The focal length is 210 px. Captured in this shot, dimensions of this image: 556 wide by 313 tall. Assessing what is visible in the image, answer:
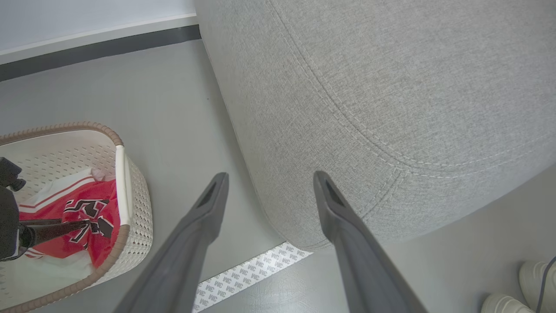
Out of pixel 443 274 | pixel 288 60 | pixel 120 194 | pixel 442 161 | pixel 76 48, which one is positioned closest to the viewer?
pixel 442 161

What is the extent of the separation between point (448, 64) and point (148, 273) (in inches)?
8.10

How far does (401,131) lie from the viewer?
0.14m

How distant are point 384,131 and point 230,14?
0.705ft

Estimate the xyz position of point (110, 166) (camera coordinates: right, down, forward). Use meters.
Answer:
(-0.322, -0.012, 0.398)

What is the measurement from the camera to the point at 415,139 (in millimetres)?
139

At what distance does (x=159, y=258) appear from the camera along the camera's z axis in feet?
0.22

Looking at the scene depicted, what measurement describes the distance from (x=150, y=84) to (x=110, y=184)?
11.54 inches

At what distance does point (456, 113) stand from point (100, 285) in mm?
553

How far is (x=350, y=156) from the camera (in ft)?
0.50

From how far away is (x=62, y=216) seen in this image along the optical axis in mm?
329

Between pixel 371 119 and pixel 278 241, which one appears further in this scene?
pixel 278 241

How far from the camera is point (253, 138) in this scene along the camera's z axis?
9.47 inches

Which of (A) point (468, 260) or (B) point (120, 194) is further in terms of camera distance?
(A) point (468, 260)

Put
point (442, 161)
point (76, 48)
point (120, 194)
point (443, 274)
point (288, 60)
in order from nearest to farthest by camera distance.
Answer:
point (442, 161), point (288, 60), point (120, 194), point (443, 274), point (76, 48)

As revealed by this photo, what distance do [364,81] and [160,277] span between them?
161 millimetres

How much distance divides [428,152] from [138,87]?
0.62 m

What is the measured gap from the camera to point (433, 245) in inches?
16.93

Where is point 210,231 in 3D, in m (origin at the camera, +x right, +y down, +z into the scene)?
(-0.029, 0.025, 0.089)

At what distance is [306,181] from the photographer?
18.0cm

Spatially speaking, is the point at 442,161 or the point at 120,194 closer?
the point at 442,161

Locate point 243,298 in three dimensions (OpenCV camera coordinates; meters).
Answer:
(-0.063, 0.227, 0.381)

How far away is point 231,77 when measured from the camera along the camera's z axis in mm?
265
